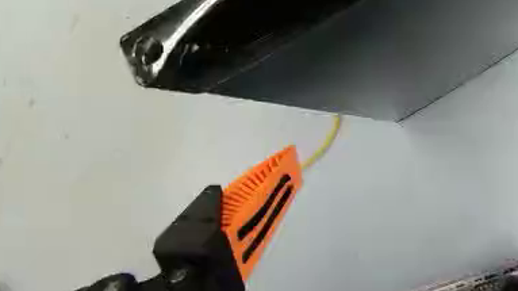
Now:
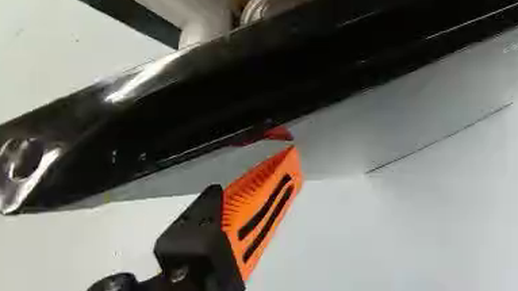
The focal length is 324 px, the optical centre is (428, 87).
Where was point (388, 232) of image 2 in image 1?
[419, 165]
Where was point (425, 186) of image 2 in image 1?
[449, 123]
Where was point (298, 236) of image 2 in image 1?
[340, 173]
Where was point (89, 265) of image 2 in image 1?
[170, 207]
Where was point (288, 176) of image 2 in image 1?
on the gripper
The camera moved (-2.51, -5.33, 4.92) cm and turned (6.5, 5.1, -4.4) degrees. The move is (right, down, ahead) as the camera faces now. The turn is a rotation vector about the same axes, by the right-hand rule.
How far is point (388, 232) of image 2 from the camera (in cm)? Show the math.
Match in image 1: (419, 165)
Lens distortion: small
Corrected for the turn = (419, 165) rotated by (-6.5, -5.1, 4.4) degrees = (381, 204)
Shift in y = 204 − 232 = -28 px
Pixels from centre = 204 − 87 = 117 px
Depth = (focal length × move down − pixels from centre × move ahead) / shift = (324 × (-5.33) − 117 × 4.92) / (-28) = (-1726.92 − 575.64) / (-28) = -2302.56 / (-28) = 82.2 cm
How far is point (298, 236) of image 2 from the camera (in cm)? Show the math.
Match in image 1: (340, 173)
Lens distortion: small
Corrected for the turn = (340, 173) rotated by (-6.5, -5.1, 4.4) degrees = (296, 208)
Shift in y = 208 − 236 = -28 px
Pixels from centre = 208 − 87 = 121 px
Depth = (focal length × move down − pixels from centre × move ahead) / shift = (324 × (-5.33) − 121 × 4.92) / (-28) = (-1726.92 − 595.32) / (-28) = -2322.24 / (-28) = 82.9 cm
